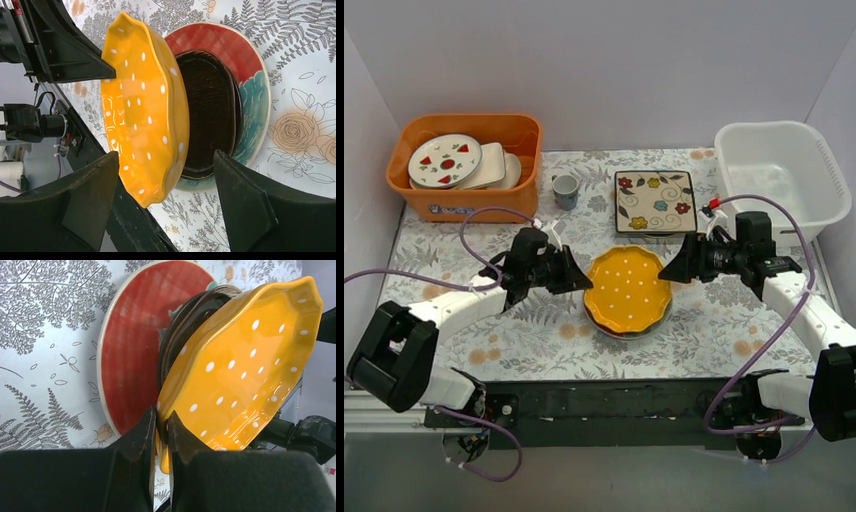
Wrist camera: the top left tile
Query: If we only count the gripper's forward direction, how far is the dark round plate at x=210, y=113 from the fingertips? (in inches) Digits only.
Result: 3.0
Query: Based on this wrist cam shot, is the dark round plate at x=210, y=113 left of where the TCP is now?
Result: nope
